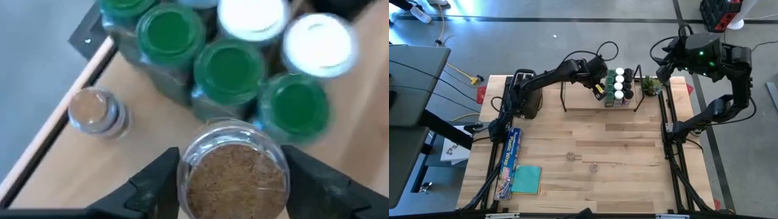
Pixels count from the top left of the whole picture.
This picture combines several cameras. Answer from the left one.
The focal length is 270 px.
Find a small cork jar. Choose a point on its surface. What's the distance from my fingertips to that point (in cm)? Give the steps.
Where the fingertips would meet: at (232, 158), depth ≈ 11.0 cm
Small cork jar: at (95, 112), depth ≈ 20.7 cm
Ahead = object depth - fingertip depth = 20.7 - 11.0 = 9.7 cm
Right of the fingertips ≈ -9.7 cm
Down from the fingertips ≈ -1.8 cm
Straight-line distance = √(ahead² + right² + down²) = √(9.7² + (-9.7)² + (-1.8)²) = 13.8 cm
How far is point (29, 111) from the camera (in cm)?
113.4
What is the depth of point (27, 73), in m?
1.167
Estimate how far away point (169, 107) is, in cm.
26.4
